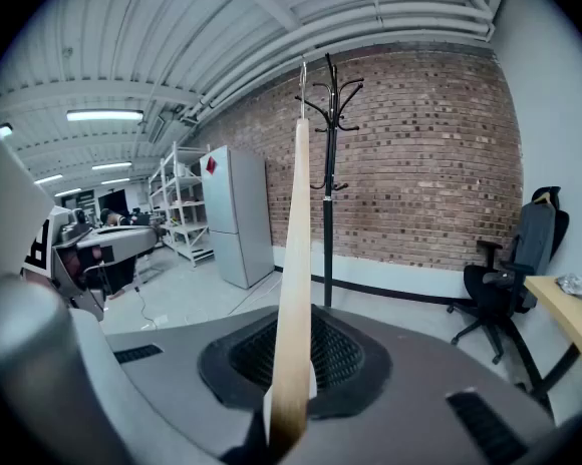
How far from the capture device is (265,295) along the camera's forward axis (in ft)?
5.138

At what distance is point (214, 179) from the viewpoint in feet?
4.675

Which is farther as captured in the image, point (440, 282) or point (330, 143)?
point (440, 282)

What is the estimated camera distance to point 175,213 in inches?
139.04

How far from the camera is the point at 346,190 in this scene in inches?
52.57

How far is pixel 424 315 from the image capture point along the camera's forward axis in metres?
0.947

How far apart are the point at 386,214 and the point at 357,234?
0.327 metres

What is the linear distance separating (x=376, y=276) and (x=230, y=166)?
1.769m

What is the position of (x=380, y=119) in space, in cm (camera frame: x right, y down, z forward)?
(76.1, -97.6, 98.6)

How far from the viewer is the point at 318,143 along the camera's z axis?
53.36 inches

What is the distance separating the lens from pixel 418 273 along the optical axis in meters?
1.108

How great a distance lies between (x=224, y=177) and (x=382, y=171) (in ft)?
4.730

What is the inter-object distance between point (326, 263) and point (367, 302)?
0.807 meters

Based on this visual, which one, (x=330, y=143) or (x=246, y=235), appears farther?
(x=246, y=235)

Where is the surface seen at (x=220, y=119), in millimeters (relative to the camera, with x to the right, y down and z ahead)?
(-1203, -1852, 2049)

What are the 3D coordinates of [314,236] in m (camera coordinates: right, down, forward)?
(0.259, 0.040, 1.648)

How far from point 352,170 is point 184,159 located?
279.0 cm

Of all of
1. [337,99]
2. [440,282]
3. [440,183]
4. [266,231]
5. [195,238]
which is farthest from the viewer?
[195,238]

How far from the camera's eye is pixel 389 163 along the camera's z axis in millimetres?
1063

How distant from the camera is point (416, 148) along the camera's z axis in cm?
90.1

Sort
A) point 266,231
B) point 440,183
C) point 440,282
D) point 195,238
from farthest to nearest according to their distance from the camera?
1. point 195,238
2. point 266,231
3. point 440,282
4. point 440,183

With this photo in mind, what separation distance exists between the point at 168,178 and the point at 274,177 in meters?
2.383
